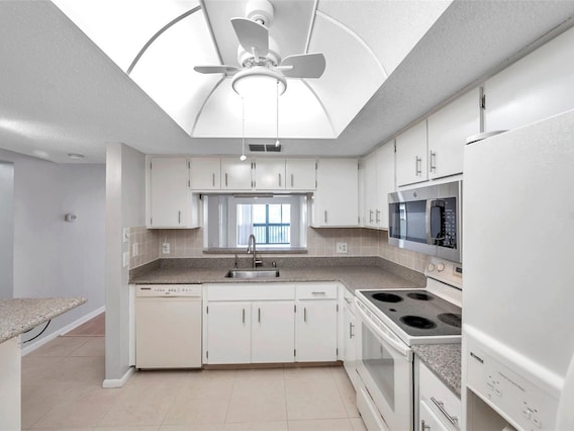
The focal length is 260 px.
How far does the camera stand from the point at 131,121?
183 centimetres

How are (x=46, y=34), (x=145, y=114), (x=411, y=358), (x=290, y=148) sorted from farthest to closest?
(x=290, y=148) → (x=145, y=114) → (x=411, y=358) → (x=46, y=34)

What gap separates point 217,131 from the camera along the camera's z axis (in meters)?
2.15

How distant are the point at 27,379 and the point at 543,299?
12.2ft

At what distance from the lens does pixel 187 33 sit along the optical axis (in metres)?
1.41

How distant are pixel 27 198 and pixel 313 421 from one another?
3.62m

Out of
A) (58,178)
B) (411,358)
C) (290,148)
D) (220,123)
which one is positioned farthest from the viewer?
(58,178)

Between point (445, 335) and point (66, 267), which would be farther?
point (66, 267)

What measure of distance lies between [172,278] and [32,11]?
2.14m

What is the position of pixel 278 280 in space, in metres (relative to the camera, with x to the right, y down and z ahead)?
(-0.09, 0.63, 2.53)

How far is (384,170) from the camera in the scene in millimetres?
2317

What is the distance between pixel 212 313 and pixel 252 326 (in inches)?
15.6

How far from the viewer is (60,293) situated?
3236 millimetres

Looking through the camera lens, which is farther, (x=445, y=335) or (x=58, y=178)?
(x=58, y=178)

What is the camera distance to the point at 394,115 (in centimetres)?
176

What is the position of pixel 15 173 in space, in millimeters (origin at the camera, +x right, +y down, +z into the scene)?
(-2855, -441, 2710)

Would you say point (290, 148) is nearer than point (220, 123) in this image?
No

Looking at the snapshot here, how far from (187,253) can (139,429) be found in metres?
1.63

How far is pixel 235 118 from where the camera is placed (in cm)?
215

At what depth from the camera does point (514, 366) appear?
625 mm

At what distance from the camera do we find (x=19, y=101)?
1.50 metres

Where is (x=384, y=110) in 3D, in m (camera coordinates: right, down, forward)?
(0.61, -0.66, 1.68)

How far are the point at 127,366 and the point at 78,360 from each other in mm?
756
